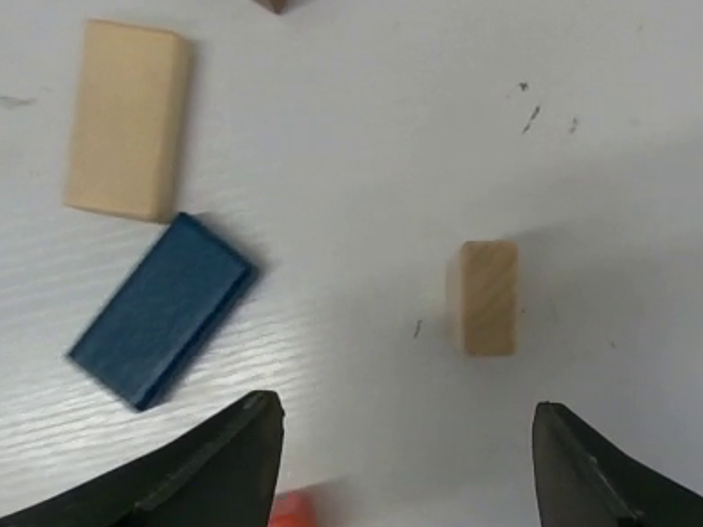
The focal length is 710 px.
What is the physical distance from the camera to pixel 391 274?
0.239 meters

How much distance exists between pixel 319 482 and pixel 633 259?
13.1 cm

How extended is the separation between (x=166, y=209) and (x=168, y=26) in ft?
0.203

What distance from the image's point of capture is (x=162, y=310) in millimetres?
229

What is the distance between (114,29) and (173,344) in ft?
0.327

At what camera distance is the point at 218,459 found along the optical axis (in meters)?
0.111

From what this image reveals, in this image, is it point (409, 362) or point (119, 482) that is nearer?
point (119, 482)

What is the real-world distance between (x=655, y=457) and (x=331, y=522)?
114mm

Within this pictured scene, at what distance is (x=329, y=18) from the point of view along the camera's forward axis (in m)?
0.246

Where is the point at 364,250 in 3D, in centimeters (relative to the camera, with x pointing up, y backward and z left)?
(0.4, -24.0, -0.5)

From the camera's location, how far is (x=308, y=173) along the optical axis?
0.797 feet

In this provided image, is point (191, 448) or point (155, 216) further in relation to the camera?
point (155, 216)

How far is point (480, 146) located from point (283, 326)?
0.295 feet

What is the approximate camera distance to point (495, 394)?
0.767 ft

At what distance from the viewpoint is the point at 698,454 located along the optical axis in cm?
22.8

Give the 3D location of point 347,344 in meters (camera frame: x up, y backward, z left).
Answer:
(-0.027, -0.238, 0.001)

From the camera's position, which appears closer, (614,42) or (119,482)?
(119,482)

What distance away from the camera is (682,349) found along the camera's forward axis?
0.231 meters

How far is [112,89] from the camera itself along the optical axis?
23.5 centimetres

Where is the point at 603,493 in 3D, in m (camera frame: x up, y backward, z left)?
(-0.030, -0.086, -0.033)

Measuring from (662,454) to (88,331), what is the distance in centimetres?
19.4
